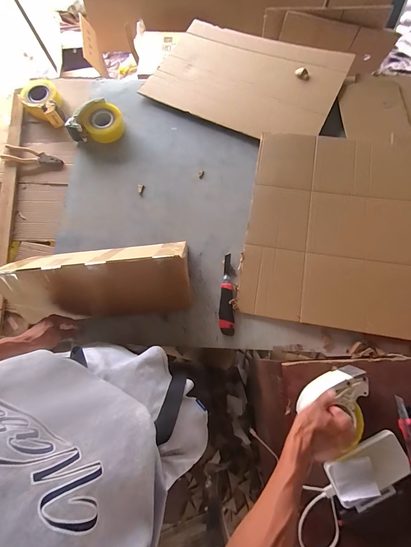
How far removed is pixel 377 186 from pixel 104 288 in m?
0.845

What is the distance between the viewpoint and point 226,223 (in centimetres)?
80.2

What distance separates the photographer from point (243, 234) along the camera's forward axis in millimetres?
787

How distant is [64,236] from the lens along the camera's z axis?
829mm

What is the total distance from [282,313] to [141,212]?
509mm

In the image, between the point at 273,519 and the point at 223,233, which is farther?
the point at 223,233

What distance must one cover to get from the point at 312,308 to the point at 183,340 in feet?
1.168

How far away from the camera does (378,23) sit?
3.970 feet

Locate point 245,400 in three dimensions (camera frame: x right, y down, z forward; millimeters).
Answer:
(192, 603, 1314)

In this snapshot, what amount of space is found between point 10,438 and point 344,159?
3.163 ft

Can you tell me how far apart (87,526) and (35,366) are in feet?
0.553

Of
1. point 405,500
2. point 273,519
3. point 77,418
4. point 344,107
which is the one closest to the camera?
point 77,418

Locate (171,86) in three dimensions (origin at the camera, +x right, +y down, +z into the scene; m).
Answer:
(-0.126, -0.697, 0.973)

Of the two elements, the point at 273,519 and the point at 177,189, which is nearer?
the point at 273,519

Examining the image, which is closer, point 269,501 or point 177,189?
point 269,501

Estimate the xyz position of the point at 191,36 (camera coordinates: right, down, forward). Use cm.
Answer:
(-5.3, -89.6, 97.6)

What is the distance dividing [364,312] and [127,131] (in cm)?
92.4

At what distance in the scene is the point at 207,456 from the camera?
1.276 m

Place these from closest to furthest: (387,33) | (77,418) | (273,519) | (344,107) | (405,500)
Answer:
1. (77,418)
2. (273,519)
3. (405,500)
4. (344,107)
5. (387,33)

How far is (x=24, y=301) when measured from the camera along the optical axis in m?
0.669

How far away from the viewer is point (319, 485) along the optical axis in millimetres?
569

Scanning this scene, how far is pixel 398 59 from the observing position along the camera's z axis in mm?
1744

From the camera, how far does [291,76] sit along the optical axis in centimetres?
89.3
